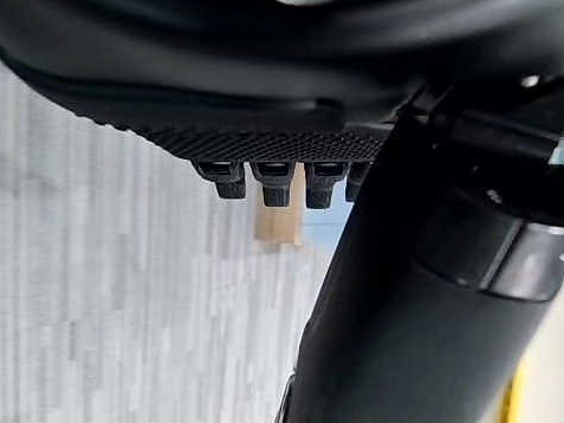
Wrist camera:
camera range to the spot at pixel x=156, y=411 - 38.0 in.
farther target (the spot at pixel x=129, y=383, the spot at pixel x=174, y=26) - The spot at pixel x=129, y=383.
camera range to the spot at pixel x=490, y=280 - 1.9 in.
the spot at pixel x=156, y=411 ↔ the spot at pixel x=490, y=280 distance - 44.3 in.
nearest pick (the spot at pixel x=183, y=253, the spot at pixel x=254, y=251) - The spot at pixel x=183, y=253.
